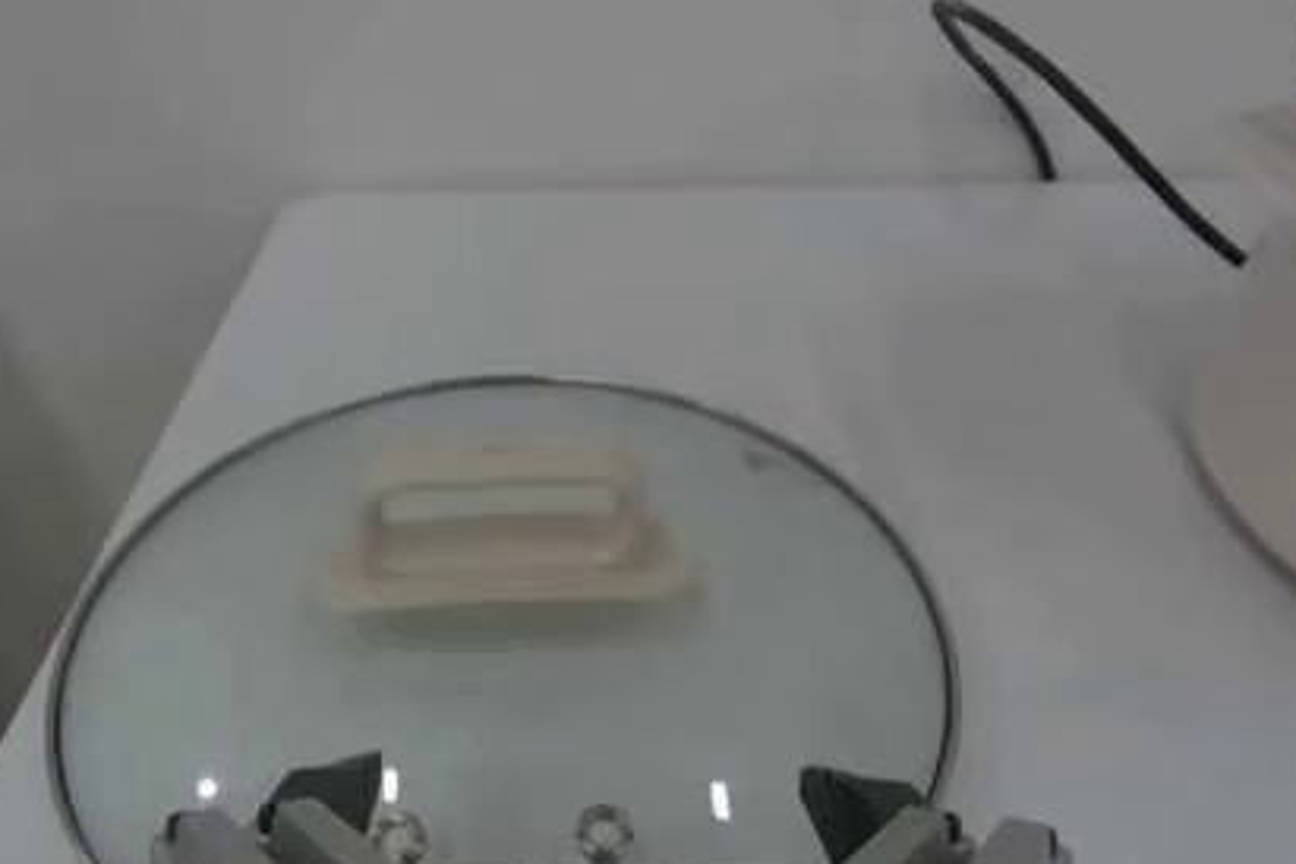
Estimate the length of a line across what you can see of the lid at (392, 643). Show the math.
Physical size ≈ 28.1 cm
Edge pixels: (59, 669), (930, 603)
Size in pixels = √((930 − 59)² + (669 − 603)²) = 873 px
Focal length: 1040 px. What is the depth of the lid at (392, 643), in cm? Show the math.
Distance = focal length × physical size / size in pixels = 1040 × 28.1 / 873 = 33.5 cm
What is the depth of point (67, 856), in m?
0.279
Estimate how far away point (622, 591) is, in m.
0.310
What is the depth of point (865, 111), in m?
0.591
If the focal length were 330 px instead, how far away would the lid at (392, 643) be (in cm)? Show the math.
Distance = focal length × physical size / size in pixels = 330 × 28.1 / 873 = 10.6 cm
